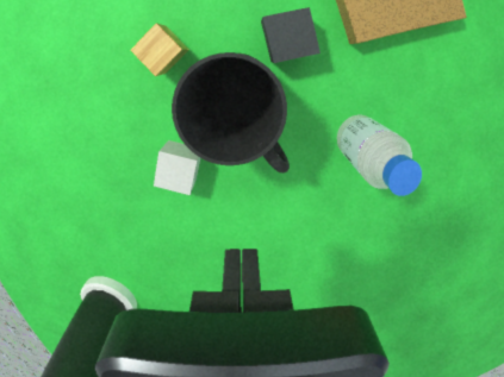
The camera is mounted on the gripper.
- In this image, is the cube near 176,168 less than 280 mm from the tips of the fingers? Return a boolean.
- True
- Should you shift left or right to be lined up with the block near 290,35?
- Right.
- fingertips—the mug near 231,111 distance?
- 188 mm.
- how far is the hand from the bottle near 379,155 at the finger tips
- 147 mm.
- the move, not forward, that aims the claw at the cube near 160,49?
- 74 mm left; 114 mm up.
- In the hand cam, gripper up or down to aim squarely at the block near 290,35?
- Up.
